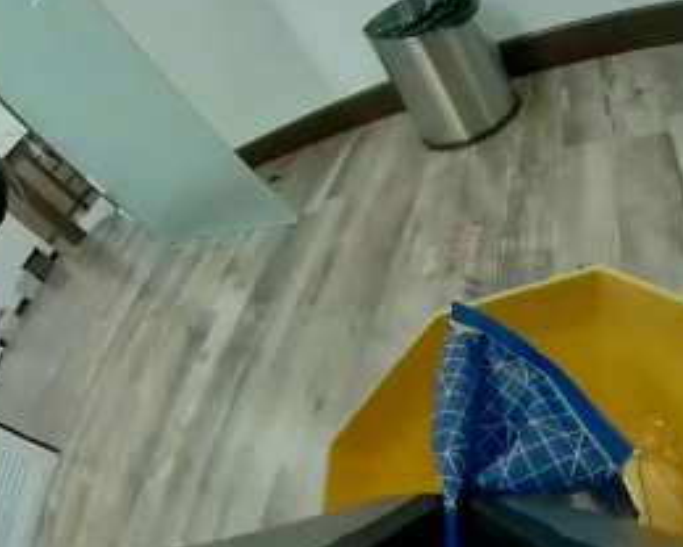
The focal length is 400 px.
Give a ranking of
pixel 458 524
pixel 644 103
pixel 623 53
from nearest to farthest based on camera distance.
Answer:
1. pixel 458 524
2. pixel 644 103
3. pixel 623 53

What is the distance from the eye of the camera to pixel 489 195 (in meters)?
0.672

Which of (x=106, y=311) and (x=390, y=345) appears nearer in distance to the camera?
(x=390, y=345)

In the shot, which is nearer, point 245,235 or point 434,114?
point 434,114

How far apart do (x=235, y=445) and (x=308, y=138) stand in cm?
96.5

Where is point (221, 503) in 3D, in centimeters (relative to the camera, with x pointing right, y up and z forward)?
(-22.3, -38.6, 64.0)

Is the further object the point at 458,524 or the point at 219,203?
the point at 219,203

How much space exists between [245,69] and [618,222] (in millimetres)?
1147

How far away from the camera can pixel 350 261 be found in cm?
80.3

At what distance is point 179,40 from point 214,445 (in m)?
1.177

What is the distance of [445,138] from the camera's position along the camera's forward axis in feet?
2.712

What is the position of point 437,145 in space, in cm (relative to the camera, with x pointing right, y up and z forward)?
(20.7, 29.2, 86.1)

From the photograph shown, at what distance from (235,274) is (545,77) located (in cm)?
92.2

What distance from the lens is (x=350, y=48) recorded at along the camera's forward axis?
101.3cm

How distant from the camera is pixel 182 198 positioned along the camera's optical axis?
1.240 m

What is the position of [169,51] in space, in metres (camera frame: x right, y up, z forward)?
(-0.592, 0.714, 1.239)

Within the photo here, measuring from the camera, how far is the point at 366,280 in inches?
29.11

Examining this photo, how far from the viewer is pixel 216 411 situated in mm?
791

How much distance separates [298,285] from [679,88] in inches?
34.60

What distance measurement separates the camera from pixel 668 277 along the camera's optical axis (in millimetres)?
383

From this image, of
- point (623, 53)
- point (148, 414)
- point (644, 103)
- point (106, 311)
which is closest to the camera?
point (644, 103)

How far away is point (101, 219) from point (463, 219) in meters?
3.373

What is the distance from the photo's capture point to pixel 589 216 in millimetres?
512
